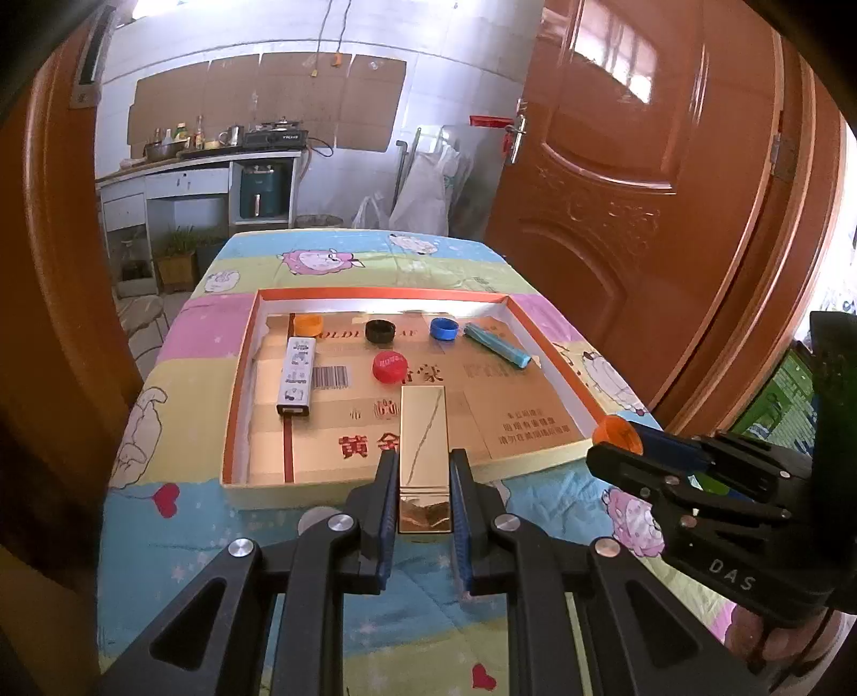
> Moving the cartoon-print cloth @ x=224, y=535 horizontally to reach the long gold box @ x=424, y=433: right or left?
Options: right | left
right
> If the robot picked up the blue cap @ x=443, y=328, which way would it have to carry it in the image to reach the orange door @ x=643, y=160, down or up?
Options: up | down
up
> When the small orange cap @ x=308, y=322 is moved over to the long gold box @ x=424, y=433, does it end up farther from the camera or closer to it?
Options: closer | farther
closer
> Would a person carrying the blue cap @ x=443, y=328 over to the white patterned box @ x=297, y=376 have to move it toward the right or the left side of the photo?
Options: right | left
left
> To get to the teal lighter @ x=497, y=346 in this view, which way must the small orange cap @ x=308, y=322 slide, left or right?
Options: left | right
right
> in the picture, is the orange door @ x=643, y=160 down or up relative to the black cap @ x=380, y=330?
Options: up | down
up
> Direction in the image for moving the shallow orange-rimmed tray @ x=375, y=293 to the orange door @ x=643, y=160? Answer up or down.
Options: down | up
up
> Against the long gold box @ x=424, y=433 as a reference, what is the depth of the shallow orange-rimmed tray @ x=375, y=293 relative to the camera? Answer farther or closer.
Options: closer | farther
farther
